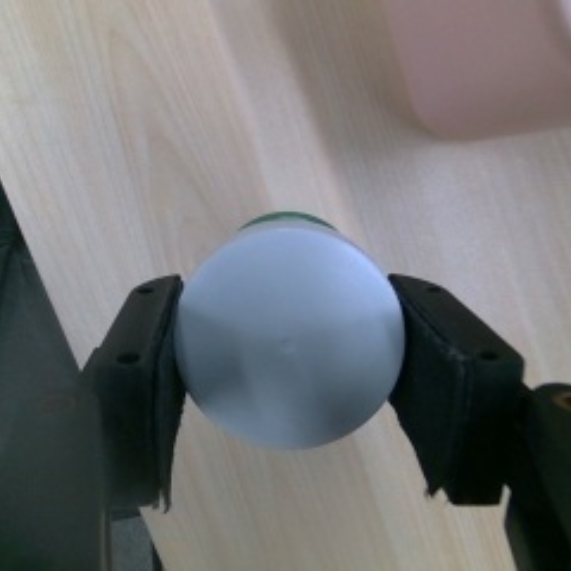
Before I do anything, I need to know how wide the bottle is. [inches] around 1.5 inches
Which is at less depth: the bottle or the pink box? the bottle
